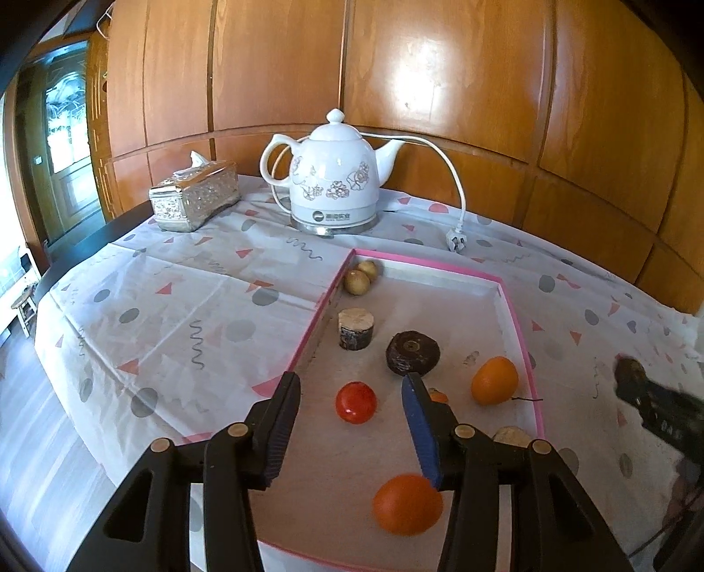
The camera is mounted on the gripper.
The shallow pink-rimmed cardboard tray near (484, 317) closer than 0.57 m to the lens? Reply YES or NO.
=> YES
the depth at the small glossy red tomato-like fruit near (357, 402)?
=> 0.169 m
In terms of distance from the camera, by what margin does the spot at pixel (362, 109) exceed the dark brown wrinkled round fruit near (412, 352)?
=> 0.220 m
the oval orange fruit near (495, 380) further than 0.3 m from cam
Reply YES or NO.
=> NO
